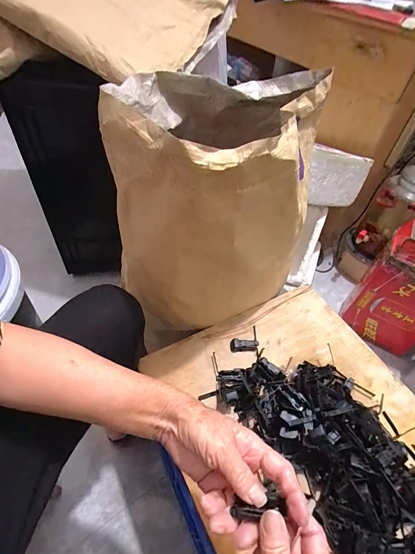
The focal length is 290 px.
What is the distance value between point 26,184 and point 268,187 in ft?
3.971

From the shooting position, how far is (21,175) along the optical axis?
1.233 metres

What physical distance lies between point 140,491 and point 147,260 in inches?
21.38

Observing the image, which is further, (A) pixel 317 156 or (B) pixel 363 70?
(B) pixel 363 70

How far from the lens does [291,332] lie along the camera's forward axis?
563 mm

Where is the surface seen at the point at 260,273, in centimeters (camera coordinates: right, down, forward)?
(8.8, -0.6, 48.9)

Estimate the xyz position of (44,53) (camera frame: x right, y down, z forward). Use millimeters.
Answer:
(-297, -408, 538)

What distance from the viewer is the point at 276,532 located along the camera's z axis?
0.238 m

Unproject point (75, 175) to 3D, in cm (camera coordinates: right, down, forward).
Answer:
(-32.8, -25.3, 73.3)

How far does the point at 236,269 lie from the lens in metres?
0.440

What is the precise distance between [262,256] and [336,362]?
0.812ft

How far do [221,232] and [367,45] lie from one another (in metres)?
0.739

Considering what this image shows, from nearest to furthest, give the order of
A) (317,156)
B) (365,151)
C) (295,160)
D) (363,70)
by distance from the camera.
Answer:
(295,160) < (317,156) < (363,70) < (365,151)

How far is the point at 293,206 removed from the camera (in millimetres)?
413

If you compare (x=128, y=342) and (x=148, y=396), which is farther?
(x=128, y=342)

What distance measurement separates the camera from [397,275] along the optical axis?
73.2 centimetres

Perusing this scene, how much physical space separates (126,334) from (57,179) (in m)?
0.533

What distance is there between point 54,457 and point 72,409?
11.4 cm

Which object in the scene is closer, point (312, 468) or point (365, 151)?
point (312, 468)

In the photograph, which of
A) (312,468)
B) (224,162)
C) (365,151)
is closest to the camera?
(224,162)

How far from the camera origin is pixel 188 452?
0.293 m

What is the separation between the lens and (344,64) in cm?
79.5

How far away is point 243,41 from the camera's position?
1111 mm
